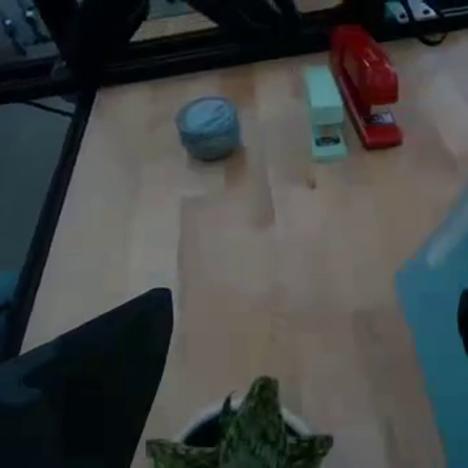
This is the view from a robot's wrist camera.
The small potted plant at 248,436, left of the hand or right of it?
Left.

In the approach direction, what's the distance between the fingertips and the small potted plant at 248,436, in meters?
About 0.031 meters.

